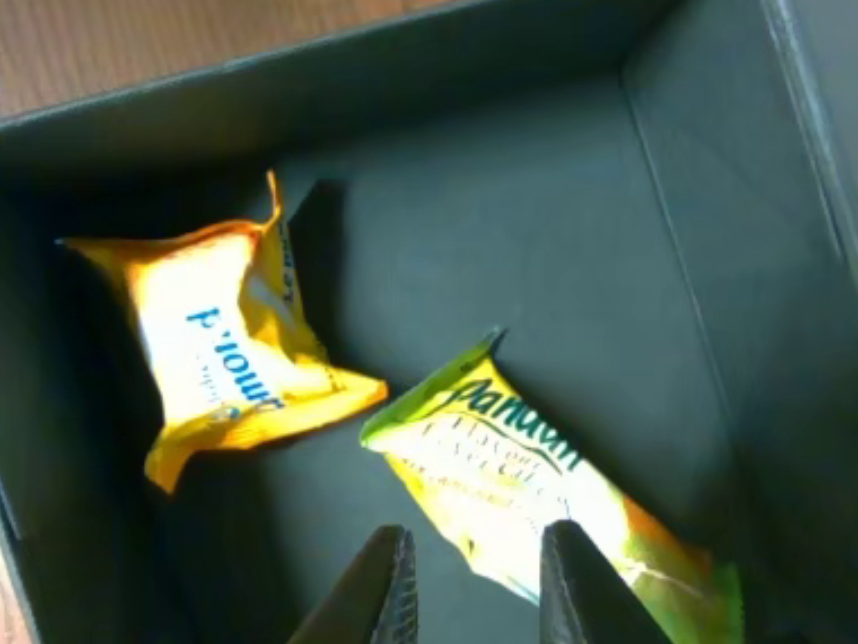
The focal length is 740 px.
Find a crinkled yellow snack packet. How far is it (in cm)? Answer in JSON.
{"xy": [251, 383], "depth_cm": 17.9}
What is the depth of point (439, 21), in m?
0.152
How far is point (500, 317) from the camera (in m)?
0.226
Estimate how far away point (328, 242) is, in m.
0.219
